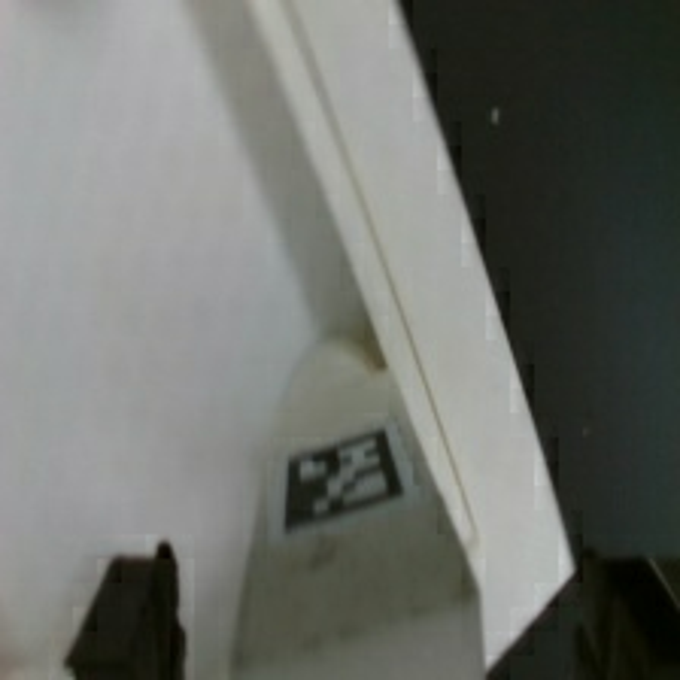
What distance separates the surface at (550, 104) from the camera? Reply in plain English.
Maybe 141mm.
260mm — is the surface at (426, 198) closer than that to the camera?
yep
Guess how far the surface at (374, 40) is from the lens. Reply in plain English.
Depth: 107mm.
